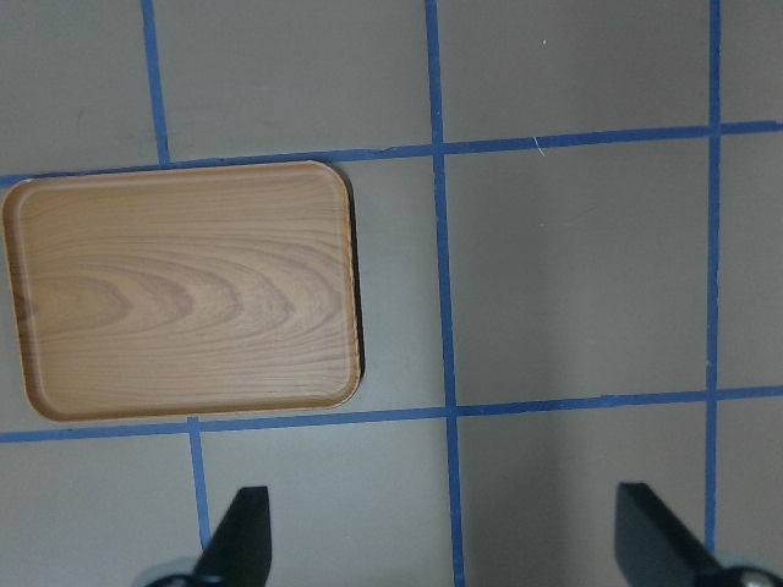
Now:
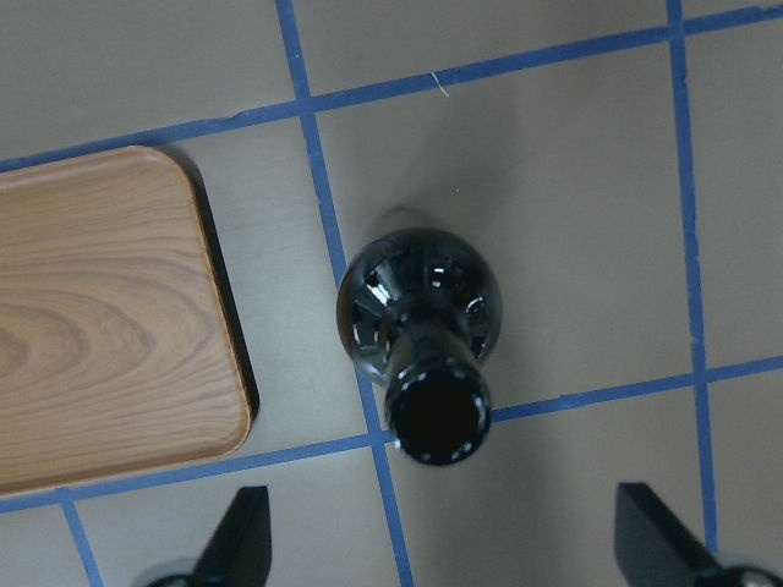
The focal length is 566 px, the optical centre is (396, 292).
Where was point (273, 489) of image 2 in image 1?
[362, 444]
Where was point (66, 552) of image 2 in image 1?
[183, 475]
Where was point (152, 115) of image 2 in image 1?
[327, 142]
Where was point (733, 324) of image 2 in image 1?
[740, 355]
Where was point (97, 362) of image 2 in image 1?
[245, 320]
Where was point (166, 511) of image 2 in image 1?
[272, 451]
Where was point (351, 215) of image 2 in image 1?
[459, 233]
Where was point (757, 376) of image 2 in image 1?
[756, 399]
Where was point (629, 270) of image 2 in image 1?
[663, 302]
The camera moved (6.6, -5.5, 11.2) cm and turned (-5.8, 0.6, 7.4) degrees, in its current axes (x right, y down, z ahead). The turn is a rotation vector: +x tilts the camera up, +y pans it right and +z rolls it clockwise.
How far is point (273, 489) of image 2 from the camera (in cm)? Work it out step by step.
Match in image 1: (362, 444)
Lens distortion: small
Corrected for the turn = (362, 444) rotated by (5.8, -0.6, -7.4) degrees = (373, 388)
Parallax in y = 388 - 489 = -101 px
Pixels from centre = 388 - 292 = 96 px
Depth = (focal length * move down - pixels from centre * move ahead) / parallax = (566 * (-5.5) - 96 * 11.2) / (-101) = (-3113 - 1075.2) / (-101) = -4188.2 / (-101) = 41.5 cm
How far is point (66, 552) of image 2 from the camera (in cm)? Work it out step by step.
Match in image 1: (183, 475)
Lens distortion: small
Corrected for the turn = (183, 475) rotated by (5.8, -0.6, -7.4) degrees = (204, 440)
Parallax in x = 204 - 66 = 138 px
Pixels from centre = 204 - 396 = -192 px
Depth = (focal length * move right - pixels from centre * move ahead) / parallax = (566 * 6.6 - (-192) * 11.2) / 138 = (3735.6 - (-2150.4)) / 138 = 5886 / 138 = 42.7 cm
